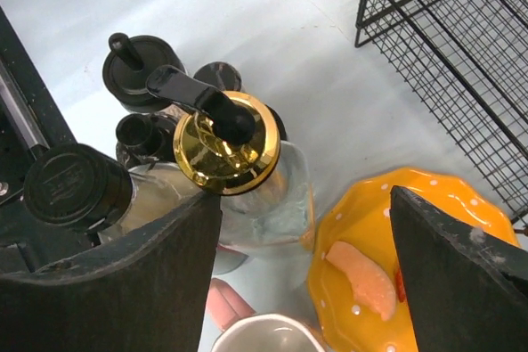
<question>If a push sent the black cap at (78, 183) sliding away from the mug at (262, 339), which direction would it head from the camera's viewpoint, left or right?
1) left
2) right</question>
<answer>1) left</answer>
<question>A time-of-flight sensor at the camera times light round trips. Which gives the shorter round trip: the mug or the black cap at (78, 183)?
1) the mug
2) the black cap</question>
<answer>2) the black cap</answer>
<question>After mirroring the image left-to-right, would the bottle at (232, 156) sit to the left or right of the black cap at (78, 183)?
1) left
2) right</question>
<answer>1) left</answer>
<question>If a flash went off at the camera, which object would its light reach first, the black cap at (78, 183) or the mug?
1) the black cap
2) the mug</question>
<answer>1) the black cap</answer>
